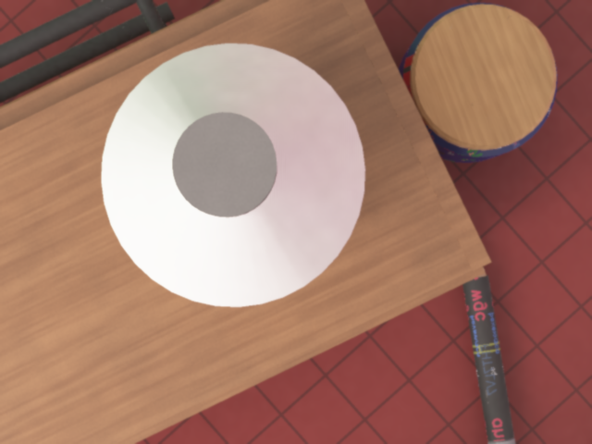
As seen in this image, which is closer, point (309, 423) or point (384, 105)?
point (384, 105)

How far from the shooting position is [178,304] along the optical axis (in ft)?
2.546

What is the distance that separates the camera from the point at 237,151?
1.528 ft

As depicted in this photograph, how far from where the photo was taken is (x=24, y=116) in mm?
788

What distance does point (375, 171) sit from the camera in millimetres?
777

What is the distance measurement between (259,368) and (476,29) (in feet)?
0.810

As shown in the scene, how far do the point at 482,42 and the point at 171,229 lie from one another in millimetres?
430

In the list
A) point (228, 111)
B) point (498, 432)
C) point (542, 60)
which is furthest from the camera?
point (498, 432)

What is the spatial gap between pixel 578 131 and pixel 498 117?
117 mm

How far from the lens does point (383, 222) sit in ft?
2.549

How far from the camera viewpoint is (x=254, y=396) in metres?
0.999

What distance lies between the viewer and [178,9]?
3.283 feet

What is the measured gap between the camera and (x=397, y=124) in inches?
30.60

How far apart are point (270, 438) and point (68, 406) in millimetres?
246

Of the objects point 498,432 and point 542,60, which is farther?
point 498,432

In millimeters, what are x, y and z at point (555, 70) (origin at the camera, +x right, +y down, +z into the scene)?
(144, -84, 904)

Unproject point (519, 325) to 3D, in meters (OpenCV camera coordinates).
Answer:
(0.137, 0.063, 1.000)
